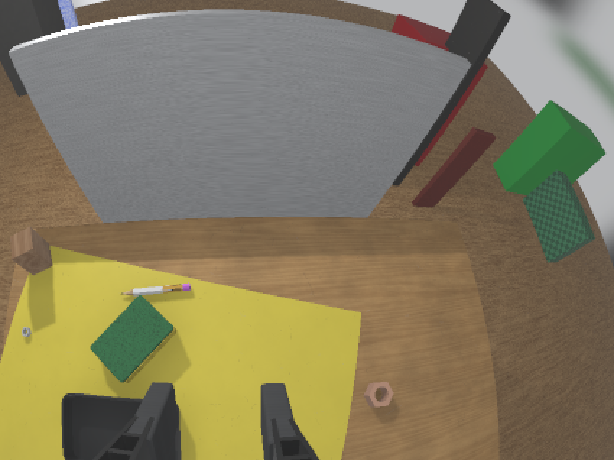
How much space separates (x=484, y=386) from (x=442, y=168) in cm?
126.5

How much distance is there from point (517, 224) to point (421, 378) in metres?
2.20

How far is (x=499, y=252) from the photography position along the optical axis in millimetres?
1782

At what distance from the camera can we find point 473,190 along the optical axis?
2.00 meters

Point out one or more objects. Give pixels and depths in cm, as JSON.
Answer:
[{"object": "block", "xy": [31, 250], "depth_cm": 27.4}, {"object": "pencil", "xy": [159, 290], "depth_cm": 34.5}, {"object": "sponge", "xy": [133, 339], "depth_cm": 29.1}, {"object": "tray", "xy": [101, 426], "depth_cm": 24.6}, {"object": "nut", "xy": [385, 395], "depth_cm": 35.2}]

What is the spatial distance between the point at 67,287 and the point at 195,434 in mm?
266

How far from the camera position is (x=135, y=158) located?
1.822 ft

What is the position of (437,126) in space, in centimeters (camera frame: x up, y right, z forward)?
(50.8, 64.9, 135.8)

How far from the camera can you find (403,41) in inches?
16.94

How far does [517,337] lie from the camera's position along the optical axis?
1512 millimetres

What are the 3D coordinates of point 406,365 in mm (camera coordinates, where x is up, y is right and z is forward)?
(-184, 148, 388)

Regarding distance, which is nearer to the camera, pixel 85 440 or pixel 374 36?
pixel 85 440

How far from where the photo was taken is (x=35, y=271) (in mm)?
305

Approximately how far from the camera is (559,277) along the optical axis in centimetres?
190.9

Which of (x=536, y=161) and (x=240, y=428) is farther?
(x=536, y=161)

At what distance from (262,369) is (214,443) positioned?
0.359 ft

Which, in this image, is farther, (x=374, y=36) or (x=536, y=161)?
(x=536, y=161)

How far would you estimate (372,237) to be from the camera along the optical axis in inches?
18.71
